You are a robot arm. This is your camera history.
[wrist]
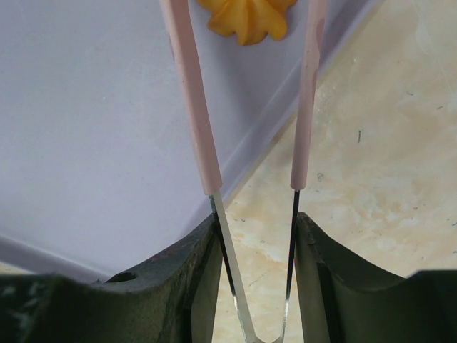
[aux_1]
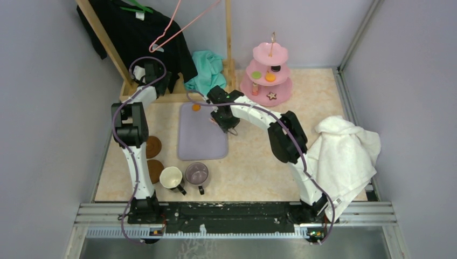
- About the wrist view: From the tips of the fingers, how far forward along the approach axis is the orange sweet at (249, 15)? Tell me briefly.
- 0.054 meters from the fingertips.
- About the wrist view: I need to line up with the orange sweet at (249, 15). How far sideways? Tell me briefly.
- 0.004 meters to the left or so.
